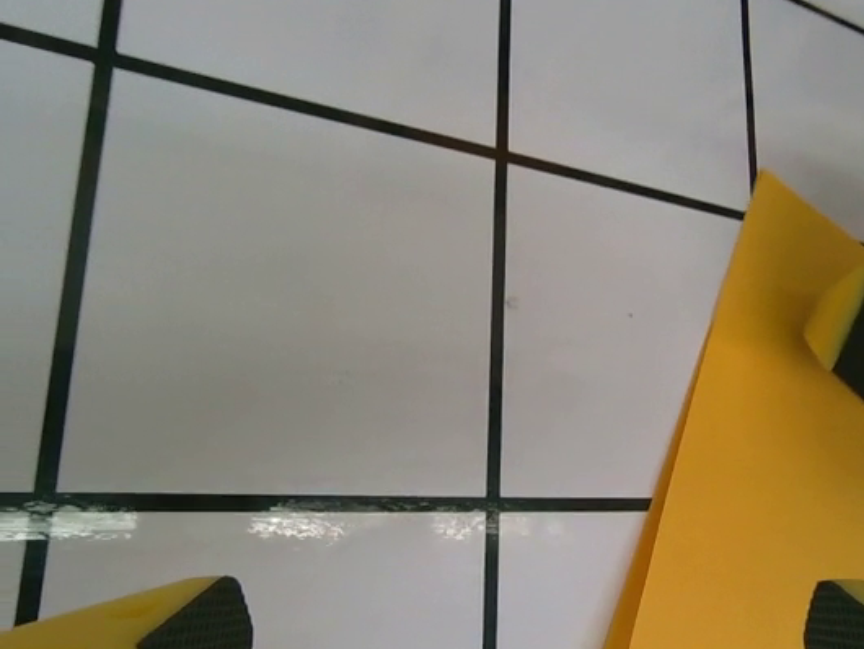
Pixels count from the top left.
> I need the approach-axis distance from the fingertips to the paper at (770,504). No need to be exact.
104 millimetres
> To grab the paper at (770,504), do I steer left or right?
Right
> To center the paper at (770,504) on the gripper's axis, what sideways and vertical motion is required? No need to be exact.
Right 82 millimetres / down 62 millimetres
